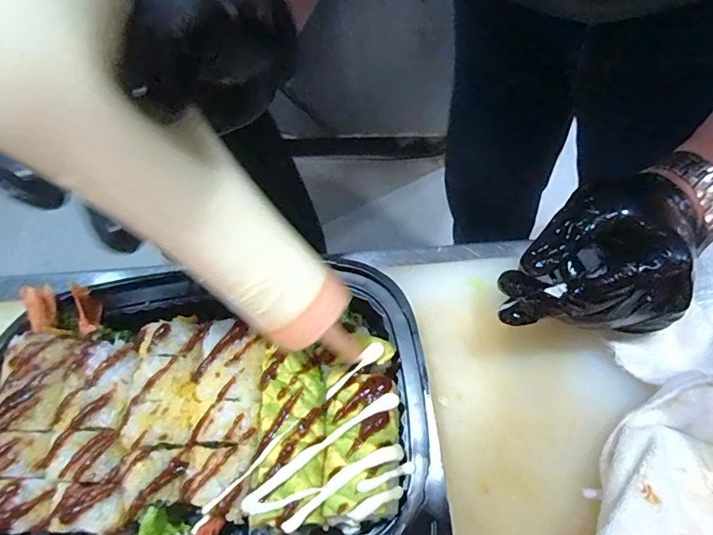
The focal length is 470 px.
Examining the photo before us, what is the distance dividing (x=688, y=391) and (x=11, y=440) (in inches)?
14.02

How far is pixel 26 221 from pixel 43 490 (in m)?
1.459

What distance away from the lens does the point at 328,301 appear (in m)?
0.219

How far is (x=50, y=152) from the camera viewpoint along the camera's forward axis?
0.537 ft

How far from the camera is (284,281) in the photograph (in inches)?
8.23

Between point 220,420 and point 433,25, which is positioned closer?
point 220,420

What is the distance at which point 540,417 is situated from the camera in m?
0.266

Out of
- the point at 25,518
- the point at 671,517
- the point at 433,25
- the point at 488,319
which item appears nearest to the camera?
the point at 671,517

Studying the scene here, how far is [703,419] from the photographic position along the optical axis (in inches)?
9.44

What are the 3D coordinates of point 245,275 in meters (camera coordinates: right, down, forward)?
(-0.044, 0.004, 0.200)

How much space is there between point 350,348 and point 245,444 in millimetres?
72

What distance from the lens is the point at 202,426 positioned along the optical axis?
0.247 meters

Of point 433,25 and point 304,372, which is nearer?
point 304,372

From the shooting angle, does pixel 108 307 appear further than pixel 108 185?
Yes

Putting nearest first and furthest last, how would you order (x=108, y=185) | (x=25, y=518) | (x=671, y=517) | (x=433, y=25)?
(x=108, y=185) → (x=671, y=517) → (x=25, y=518) → (x=433, y=25)

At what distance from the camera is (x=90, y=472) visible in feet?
0.793

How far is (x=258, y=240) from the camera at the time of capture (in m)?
0.205

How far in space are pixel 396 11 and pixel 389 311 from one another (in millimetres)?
865

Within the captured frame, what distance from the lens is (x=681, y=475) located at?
0.224 metres

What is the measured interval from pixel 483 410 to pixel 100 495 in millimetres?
203

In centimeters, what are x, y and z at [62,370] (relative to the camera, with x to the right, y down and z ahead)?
(-15.6, 5.6, 26.9)

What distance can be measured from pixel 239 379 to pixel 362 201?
1.139m

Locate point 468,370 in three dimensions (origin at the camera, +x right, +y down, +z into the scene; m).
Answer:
(0.070, 0.065, 0.285)
